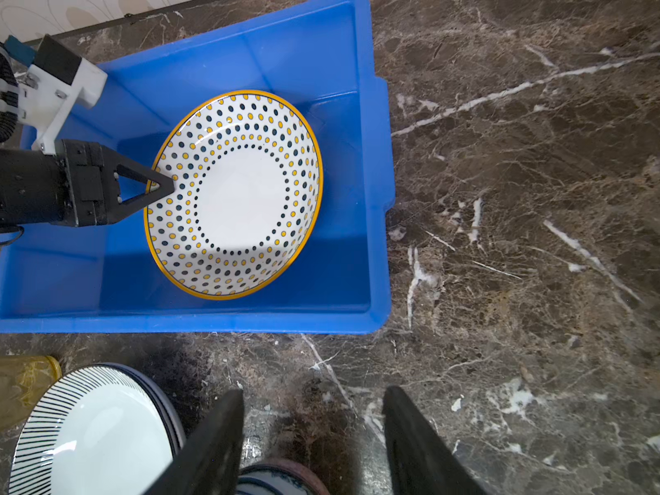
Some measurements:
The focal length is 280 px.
Measure how far the plastic bin at <183, 319> is from the gripper's fingertips. (in inches) About 5.8 inches
Which way should the end effector shift to line up with the dotted plate at <235, 197>, left or right? Left
Which side would I find the marble at <539, 215> on relative to my fingers, left or right? Right
How far into the scene is the dotted plate at <235, 197>, counting from the camera, in inches? About 12.0 inches
